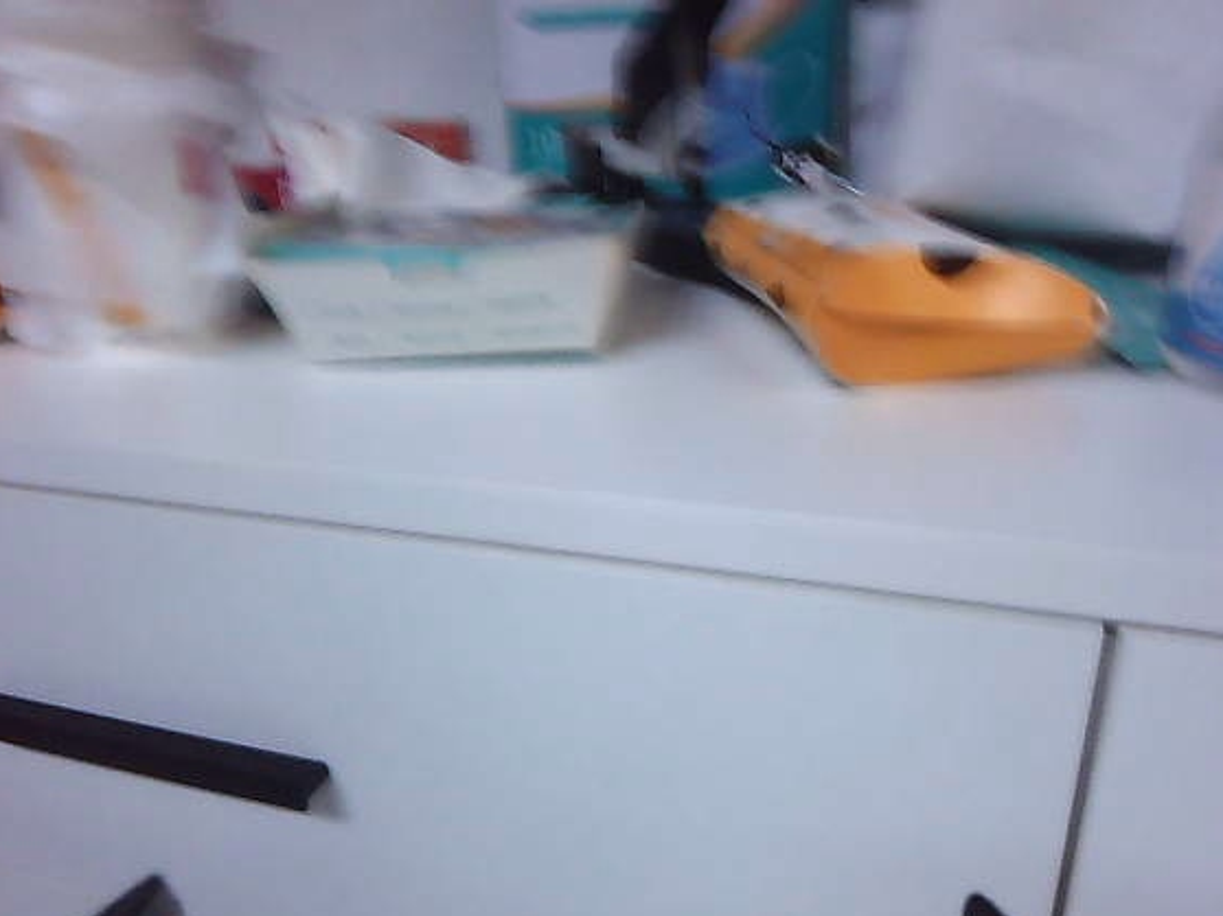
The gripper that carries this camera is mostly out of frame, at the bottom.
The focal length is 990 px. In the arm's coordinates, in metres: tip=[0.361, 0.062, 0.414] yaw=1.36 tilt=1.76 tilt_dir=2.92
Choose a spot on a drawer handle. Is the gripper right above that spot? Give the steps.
Drawer handle: at (141, 748)
Spot straight below the gripper: below the picture
Gap right in the picture: about -0.171 m
Gap up in the picture: about 0.205 m
Picture right, in the arm's axes = (cos(yaw), sin(yaw)) = (cos(1.36), sin(1.36)) = (0.209, 0.978)
Picture up, in the arm's axes = (-sin(yaw), cos(yaw)) = (-0.978, 0.209)
Move = gap right * picture right + gap up * picture up = -0.171 * (0.209, 0.978) + 0.205 * (-0.978, 0.209) = (-0.236, -0.124) m
New position = tip + move = (0.361, 0.062) + (-0.236, -0.124) = (0.125, -0.062) m
Distance to move = sqrt((-0.236)^2 + (-0.124)^2) = 0.267 m
Lined up (within 0.02 m)? 0.267 >= 0.02, so no
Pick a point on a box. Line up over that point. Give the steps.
Box: at (448, 283)
Spot straight below the gripper: below the picture
Gap right in the picture: about -0.064 m
Gap up in the picture: about 0.261 m
Picture right, in the arm's axes = (cos(yaw), sin(yaw)) = (cos(1.36), sin(1.36)) = (0.209, 0.978)
Picture up, in the arm's axes = (-sin(yaw), cos(yaw)) = (-0.978, 0.209)
Move = gap right * picture right + gap up * picture up = -0.064 * (0.209, 0.978) + 0.261 * (-0.978, 0.209) = (-0.269, -0.008) m
New position = tip + move = (0.361, 0.062) + (-0.269, -0.008) = (0.092, 0.054) m
Distance to move = sqrt((-0.269)^2 + (-0.008)^2) = 0.269 m
Already lined up (within 0.02 m)? 0.269 >= 0.02, so no
